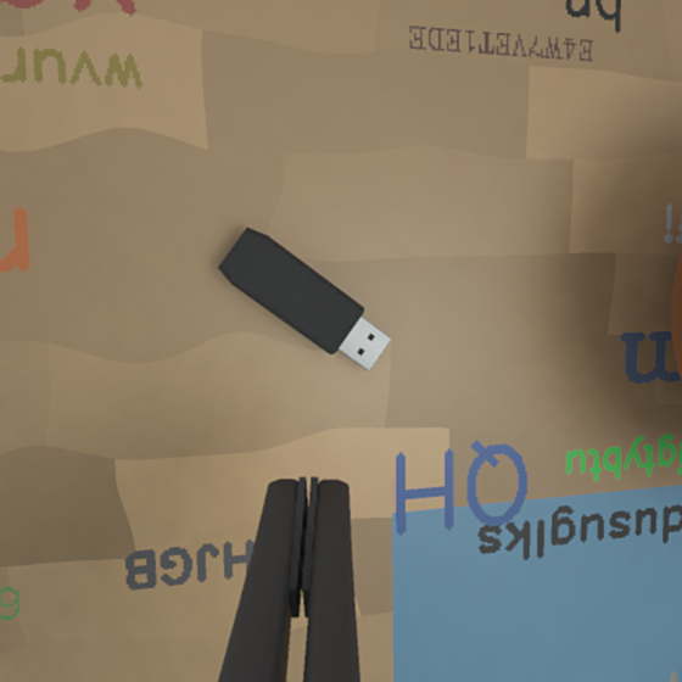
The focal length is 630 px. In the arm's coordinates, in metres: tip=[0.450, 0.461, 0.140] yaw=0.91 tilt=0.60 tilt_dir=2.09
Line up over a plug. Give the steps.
Plug: at (302, 298)
Where the gripper would land if lowered straight down: (274, 424)
Error right in the picture ≈ 0.008 m
Error up in the picture ≈ 0.039 m
Picture right, in the arm's axes = (cos(yaw), sin(yaw)) = (cos(0.91), sin(0.91)) = (0.614, 0.790)
Picture up, in the arm's axes = (-sin(yaw), cos(yaw)) = (-0.790, 0.614)
Move = error right * picture right + error up * picture up = 0.008 * (0.614, 0.790) + 0.039 * (-0.790, 0.614) = (-0.026, 0.030) m
Target = tip + move = (0.450, 0.461) + (-0.026, 0.030) = (0.424, 0.491) m
Distance to move = sqrt((-0.026)^2 + 0.030^2) = 0.040 m
Lined up to begin with (within 0.02 m)? 0.040 >= 0.02, so no
